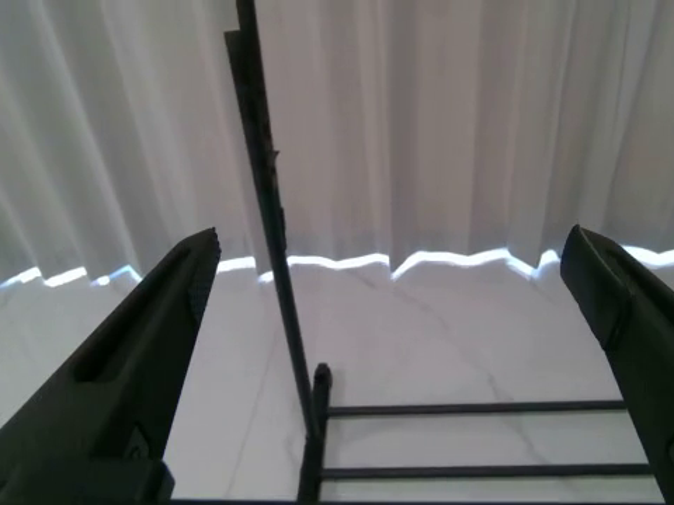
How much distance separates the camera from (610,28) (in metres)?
1.045

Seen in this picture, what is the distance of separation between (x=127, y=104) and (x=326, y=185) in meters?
0.591

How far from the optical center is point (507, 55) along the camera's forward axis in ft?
3.648

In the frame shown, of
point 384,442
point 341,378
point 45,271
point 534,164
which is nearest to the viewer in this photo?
point 384,442

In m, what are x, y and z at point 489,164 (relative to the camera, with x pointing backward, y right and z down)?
(-1.260, 0.430, -0.246)

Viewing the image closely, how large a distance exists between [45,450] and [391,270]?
1.291 metres

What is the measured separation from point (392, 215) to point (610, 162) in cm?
59.6

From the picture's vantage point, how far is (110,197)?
1.373 meters

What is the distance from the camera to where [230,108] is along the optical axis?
1.183m

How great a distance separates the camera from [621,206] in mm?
1280

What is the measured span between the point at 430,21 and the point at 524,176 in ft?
1.586

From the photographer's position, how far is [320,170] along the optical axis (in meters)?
1.315

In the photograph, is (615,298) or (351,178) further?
(351,178)

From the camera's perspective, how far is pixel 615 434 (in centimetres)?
84.2

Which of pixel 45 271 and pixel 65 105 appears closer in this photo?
pixel 65 105

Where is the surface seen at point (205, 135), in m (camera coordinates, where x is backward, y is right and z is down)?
(-1.276, -0.361, -0.325)

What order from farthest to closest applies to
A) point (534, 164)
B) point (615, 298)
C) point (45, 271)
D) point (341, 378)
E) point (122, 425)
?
point (45, 271), point (534, 164), point (341, 378), point (615, 298), point (122, 425)

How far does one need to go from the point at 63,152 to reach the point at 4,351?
56.6 cm

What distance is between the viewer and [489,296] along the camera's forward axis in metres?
1.253

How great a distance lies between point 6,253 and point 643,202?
196.7cm

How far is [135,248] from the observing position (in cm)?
145.0

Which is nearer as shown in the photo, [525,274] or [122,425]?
[122,425]

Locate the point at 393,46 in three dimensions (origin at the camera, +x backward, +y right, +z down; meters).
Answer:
(-1.122, 0.143, -0.510)
